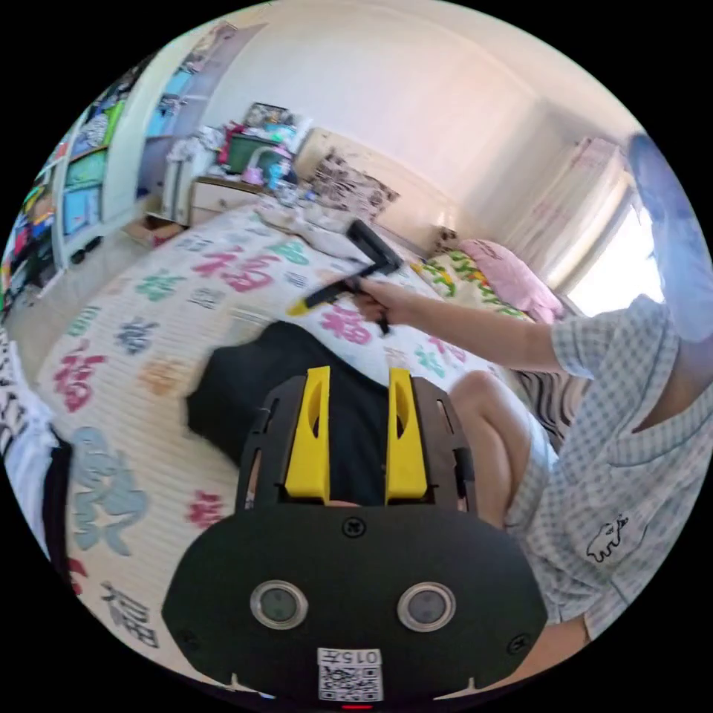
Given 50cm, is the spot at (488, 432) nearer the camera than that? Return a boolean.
true
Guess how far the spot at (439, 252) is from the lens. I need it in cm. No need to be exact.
161cm
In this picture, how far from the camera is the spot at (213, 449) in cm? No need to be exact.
20cm
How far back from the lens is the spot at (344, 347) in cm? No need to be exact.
43cm
